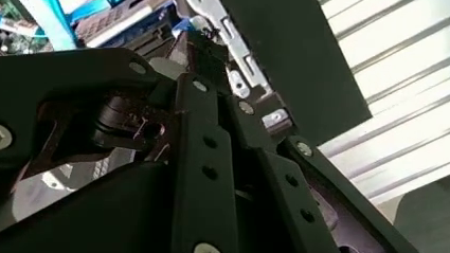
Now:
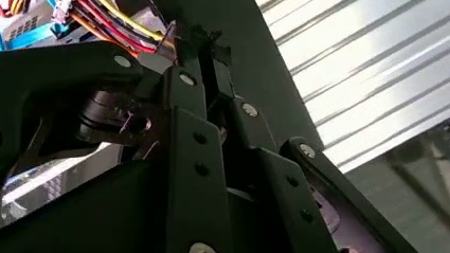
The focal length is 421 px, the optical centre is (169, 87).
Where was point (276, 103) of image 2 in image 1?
[315, 61]
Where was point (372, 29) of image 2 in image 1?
[444, 27]
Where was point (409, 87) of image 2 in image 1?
out of view
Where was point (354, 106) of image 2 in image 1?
[424, 113]
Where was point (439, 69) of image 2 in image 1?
out of view
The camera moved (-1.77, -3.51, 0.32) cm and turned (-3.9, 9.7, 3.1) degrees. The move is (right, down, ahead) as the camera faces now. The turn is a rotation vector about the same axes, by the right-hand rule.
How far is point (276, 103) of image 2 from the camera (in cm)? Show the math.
In image 1: (315, 61)
Lens distortion: small
With the camera's turn undone = (315, 61) rotated by (3.9, -9.7, -3.1) degrees = (237, 28)
Disparity in y = 28 - 103 = -75 px
Pixels from centre = 28 - 87 = -59 px
Depth = (focal length * move down - pixels from centre * move ahead) / disparity = (421 * (-3.51) - (-59) * 0.32) / (-75) = (-1477.71 - (-18.88)) / (-75) = -1458.83 / (-75) = 19.5 cm
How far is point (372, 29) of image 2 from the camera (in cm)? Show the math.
In image 1: (444, 27)
Lens distortion: small
With the camera's turn undone = (444, 27) rotated by (3.9, -9.7, -3.1) degrees = (350, -8)
Disparity in y = -8 - 29 = -37 px
Pixels from centre = -8 - 87 = -95 px
Depth = (focal length * move down - pixels from centre * move ahead) / disparity = (421 * (-3.51) - (-95) * 0.32) / (-37) = (-1477.71 - (-30.4)) / (-37) = -1447.31 / (-37) = 39.1 cm
